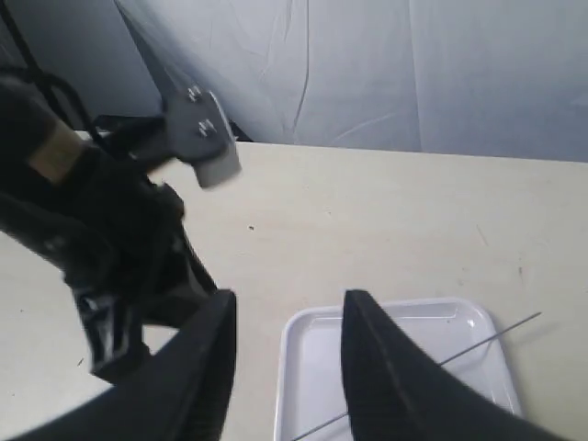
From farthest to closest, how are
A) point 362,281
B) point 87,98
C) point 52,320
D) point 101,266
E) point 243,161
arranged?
point 87,98 → point 243,161 → point 52,320 → point 362,281 → point 101,266

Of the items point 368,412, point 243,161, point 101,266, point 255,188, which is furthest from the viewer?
point 243,161

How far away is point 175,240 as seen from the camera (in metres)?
0.271

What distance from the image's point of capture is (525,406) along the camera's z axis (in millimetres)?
364

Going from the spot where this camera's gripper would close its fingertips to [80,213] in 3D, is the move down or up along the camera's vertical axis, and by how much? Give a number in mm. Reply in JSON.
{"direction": "up", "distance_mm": 26}

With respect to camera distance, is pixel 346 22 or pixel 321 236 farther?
pixel 346 22

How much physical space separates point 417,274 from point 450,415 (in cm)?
43.2

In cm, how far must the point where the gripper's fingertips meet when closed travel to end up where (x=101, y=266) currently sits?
15.8

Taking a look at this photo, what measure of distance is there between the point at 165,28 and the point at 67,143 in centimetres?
74.0

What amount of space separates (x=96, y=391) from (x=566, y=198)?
21.40 inches

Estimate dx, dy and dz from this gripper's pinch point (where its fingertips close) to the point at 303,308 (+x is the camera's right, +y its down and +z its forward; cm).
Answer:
(1.2, 8.3, 36.3)

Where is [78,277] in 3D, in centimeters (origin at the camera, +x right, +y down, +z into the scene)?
(-11.3, 4.0, 24.1)

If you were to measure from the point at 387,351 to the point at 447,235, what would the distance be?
0.453 meters

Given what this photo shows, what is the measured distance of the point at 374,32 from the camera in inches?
26.44

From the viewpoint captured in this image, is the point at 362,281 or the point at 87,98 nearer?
the point at 362,281

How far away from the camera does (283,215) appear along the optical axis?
60.2 cm

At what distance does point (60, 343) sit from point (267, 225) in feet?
0.908

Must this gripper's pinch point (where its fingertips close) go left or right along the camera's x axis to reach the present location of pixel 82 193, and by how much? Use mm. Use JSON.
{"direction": "left", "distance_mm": 105}

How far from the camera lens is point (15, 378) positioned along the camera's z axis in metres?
0.502

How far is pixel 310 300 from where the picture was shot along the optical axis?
19.23 inches

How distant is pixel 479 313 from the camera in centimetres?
42.3

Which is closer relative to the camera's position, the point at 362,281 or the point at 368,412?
the point at 368,412

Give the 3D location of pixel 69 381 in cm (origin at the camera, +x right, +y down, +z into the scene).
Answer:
(-23.5, 19.1, 48.2)

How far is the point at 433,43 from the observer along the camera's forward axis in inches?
25.24

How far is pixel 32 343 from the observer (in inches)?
21.03

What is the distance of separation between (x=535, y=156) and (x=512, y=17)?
0.227 meters

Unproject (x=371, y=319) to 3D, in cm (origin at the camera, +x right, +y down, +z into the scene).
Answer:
(1.7, 2.6, 9.9)
